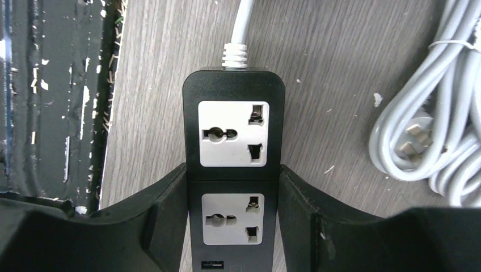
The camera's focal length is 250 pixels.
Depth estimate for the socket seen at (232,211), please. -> Close to 5.3 inches.
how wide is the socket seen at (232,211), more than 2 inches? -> no
